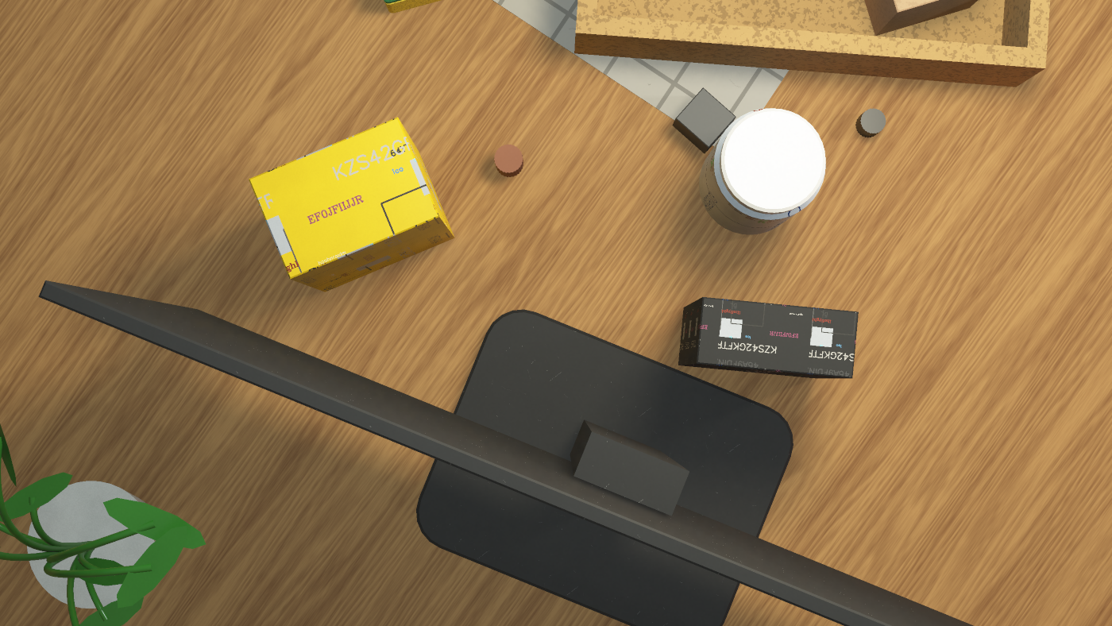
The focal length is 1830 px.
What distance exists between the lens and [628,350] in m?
1.23

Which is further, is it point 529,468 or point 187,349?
point 529,468

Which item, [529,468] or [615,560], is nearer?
[529,468]

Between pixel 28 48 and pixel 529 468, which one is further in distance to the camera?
pixel 28 48

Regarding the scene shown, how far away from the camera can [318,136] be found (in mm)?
1242

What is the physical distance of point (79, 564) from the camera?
1.10 meters

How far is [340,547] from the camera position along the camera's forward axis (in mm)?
1233

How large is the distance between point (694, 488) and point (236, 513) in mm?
308

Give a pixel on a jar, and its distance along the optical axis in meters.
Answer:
(762, 171), 1.096 meters

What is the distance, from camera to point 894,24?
1.21m

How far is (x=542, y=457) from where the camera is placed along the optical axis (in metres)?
1.05

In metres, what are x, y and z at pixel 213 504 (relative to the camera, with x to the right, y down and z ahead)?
(-0.230, 0.129, 1.234)

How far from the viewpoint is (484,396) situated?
4.023 feet

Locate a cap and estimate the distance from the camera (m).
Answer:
(508, 160), 1.215 m

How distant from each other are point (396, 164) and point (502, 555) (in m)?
0.29

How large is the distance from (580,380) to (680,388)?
0.07 metres

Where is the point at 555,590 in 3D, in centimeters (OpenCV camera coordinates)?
(0.0, 18.5, 122.2)

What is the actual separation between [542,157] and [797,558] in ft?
1.08

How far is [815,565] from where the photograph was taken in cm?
109.9
